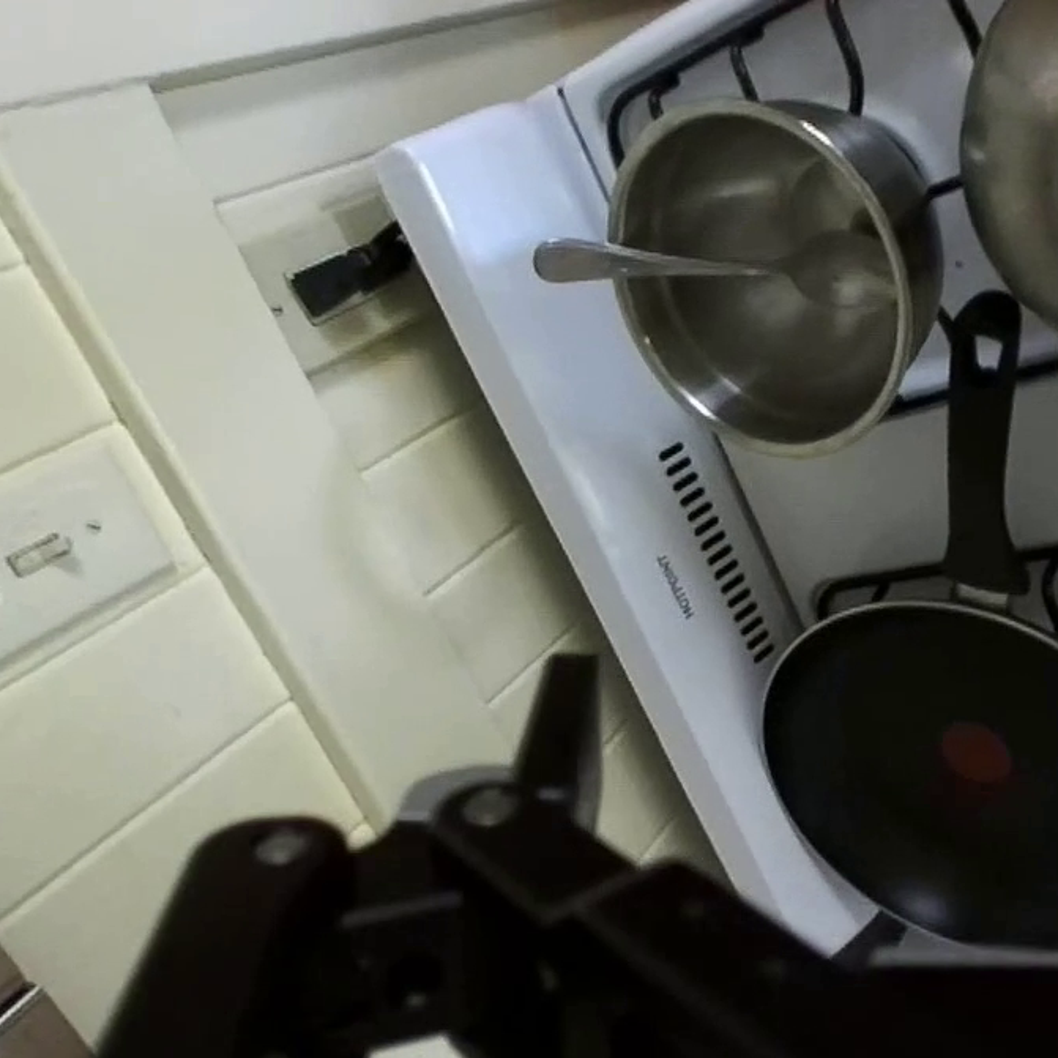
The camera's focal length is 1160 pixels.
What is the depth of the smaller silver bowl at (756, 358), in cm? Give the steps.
Actual size ≈ 16.3 cm
Edges: (665, 385), (885, 127)
Apparent size = √((885 − 665)² + (385 − 127)²) = 339 px
Distance from the camera = focal length × actual size ÷ apparent size = 1160 × 16.3 ÷ 339 = 55.8 cm
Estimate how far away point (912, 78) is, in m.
0.580
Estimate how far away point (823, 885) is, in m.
0.770
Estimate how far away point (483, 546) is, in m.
0.745
